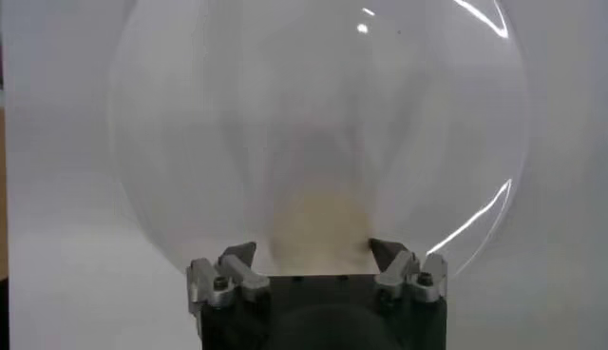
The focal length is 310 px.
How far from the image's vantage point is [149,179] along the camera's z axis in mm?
242

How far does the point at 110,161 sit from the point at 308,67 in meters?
0.178

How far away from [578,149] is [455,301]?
0.547 feet

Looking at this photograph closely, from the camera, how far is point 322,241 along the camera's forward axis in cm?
25.6

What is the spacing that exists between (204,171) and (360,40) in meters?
0.164

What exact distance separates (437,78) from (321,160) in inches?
4.56

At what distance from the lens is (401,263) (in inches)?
6.64

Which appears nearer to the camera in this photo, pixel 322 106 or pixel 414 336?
pixel 414 336

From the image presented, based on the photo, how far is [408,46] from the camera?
0.253m

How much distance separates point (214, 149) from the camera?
249mm

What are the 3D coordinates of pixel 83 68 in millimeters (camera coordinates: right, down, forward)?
(-180, -90, 250)

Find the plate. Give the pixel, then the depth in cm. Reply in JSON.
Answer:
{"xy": [237, 114], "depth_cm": 24.9}

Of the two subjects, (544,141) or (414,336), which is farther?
(544,141)

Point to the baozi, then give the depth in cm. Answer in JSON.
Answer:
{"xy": [318, 221], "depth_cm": 25.6}

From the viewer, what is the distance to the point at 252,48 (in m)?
0.246

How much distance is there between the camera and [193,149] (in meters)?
0.246

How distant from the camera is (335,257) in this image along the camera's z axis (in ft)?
0.853

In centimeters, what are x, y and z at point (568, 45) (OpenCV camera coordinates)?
(22.2, -11.4, 26.2)
